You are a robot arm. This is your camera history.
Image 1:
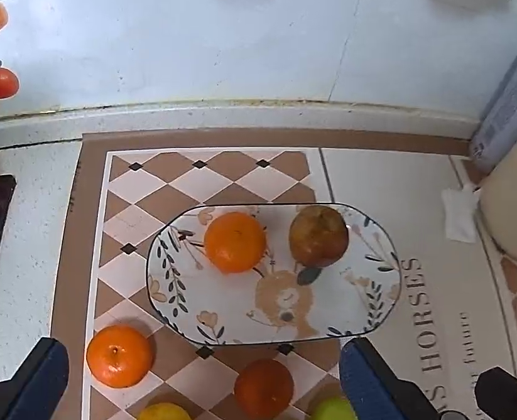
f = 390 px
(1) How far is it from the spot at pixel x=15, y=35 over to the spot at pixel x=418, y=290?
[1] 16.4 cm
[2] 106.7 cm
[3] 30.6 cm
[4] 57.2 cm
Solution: 4
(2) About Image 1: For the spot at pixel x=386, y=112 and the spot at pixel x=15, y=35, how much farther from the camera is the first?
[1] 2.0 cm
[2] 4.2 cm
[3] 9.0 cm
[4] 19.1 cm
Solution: 4
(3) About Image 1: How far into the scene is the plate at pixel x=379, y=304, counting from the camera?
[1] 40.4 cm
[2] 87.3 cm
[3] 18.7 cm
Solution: 1
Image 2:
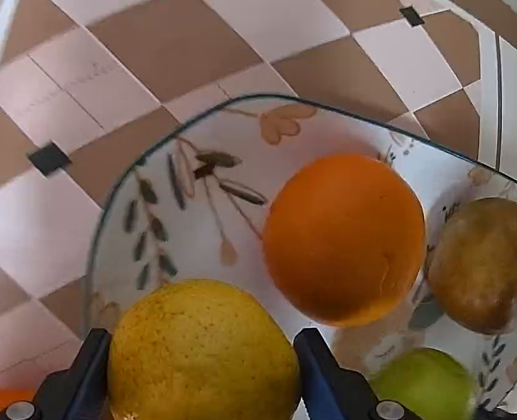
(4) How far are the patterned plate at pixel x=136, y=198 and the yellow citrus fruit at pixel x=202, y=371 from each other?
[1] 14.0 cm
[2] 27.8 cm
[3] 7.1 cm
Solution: 3
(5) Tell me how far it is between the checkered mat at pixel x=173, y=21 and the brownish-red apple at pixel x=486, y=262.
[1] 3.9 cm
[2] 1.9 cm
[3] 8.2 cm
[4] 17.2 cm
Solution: 4
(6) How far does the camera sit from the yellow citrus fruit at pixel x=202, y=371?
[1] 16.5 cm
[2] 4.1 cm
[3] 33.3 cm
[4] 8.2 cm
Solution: 4
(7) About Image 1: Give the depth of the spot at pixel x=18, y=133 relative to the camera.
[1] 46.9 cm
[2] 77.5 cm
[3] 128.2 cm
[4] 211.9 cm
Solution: 1
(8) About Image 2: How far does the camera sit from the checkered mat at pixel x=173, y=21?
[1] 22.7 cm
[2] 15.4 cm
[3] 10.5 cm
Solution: 2
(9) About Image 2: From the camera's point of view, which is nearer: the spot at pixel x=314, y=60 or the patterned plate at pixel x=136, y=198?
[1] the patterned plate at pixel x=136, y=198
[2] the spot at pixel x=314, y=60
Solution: 1
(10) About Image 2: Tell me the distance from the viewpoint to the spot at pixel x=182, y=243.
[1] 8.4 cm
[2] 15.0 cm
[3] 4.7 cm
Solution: 2
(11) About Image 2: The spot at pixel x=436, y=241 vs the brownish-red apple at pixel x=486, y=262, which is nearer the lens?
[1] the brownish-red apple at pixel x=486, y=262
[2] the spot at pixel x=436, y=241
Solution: 1
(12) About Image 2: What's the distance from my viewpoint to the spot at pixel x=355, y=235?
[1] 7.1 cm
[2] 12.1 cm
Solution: 2
